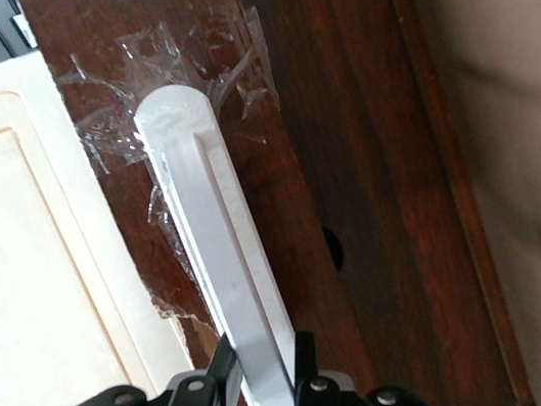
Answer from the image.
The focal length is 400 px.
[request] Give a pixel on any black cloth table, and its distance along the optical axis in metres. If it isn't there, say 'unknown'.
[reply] unknown
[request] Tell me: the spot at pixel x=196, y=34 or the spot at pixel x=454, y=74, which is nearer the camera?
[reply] spot at pixel x=196, y=34
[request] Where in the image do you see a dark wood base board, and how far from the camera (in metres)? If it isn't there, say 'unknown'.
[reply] x=392, y=189, 0.261m
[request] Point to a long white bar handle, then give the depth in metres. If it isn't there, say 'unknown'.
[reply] x=213, y=215, 0.134m
